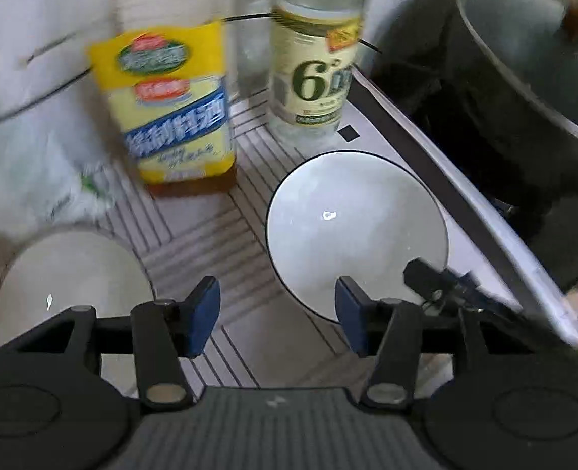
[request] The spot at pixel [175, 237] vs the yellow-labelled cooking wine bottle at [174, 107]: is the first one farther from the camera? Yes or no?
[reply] Yes.
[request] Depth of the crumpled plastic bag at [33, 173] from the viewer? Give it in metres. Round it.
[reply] 0.21 m.
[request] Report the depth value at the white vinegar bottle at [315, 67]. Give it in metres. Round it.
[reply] 0.23 m.
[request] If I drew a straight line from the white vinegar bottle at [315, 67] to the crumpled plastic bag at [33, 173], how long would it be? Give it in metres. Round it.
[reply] 0.20 m.
